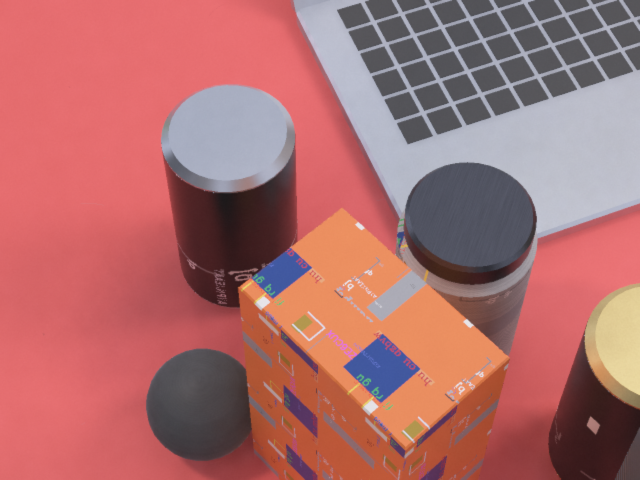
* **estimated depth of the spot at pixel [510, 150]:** 79.9cm
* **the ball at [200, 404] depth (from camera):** 66.5cm
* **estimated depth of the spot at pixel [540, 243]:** 77.5cm
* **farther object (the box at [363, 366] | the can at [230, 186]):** the can
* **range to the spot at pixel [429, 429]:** 53.2cm
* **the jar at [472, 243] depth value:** 63.3cm
